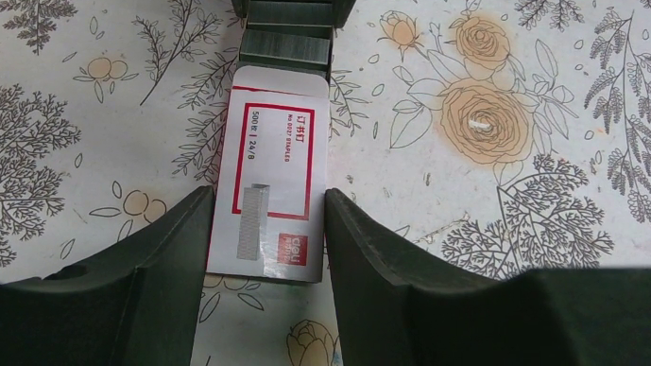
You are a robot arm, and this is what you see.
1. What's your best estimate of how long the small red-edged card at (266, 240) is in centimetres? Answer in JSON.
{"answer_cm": 7.7}
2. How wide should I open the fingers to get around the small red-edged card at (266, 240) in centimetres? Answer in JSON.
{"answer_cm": 3.8}
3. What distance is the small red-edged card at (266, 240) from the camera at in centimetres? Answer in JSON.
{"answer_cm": 13.9}
